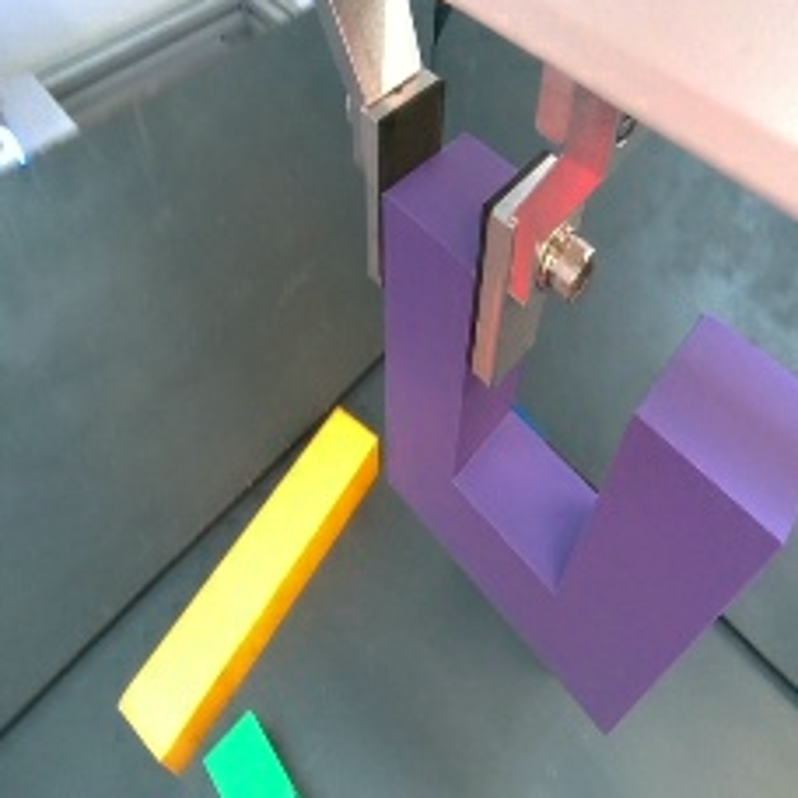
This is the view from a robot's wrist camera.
(1) i need the depth for the long yellow-orange bar
Reply in plain English.
Solution: Approximately 0.315 m.
(2) Before the grasp: does the long yellow-orange bar fit within a 0.07 m grip aperture?
Solution: Yes
(3) depth from camera for the green block at (x=257, y=792)
Reply in plain English.
Solution: That's 0.285 m.
